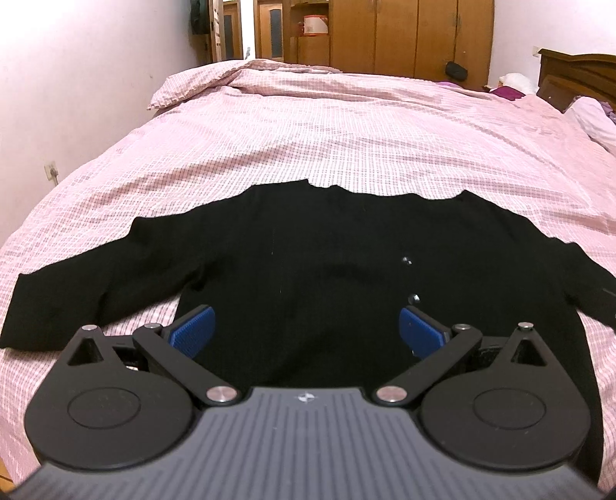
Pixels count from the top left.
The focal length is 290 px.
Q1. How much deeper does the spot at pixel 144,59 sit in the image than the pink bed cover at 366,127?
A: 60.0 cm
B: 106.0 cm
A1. B

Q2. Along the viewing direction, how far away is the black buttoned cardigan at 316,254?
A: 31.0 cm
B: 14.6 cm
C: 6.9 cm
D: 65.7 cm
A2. A

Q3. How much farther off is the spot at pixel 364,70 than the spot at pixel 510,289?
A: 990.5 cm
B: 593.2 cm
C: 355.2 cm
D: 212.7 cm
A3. D

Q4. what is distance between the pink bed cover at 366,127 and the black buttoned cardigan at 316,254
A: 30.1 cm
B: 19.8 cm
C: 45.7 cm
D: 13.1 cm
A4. C

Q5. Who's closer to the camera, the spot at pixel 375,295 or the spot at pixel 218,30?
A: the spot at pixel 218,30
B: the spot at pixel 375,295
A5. B

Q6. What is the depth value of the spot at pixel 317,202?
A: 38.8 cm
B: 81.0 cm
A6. A

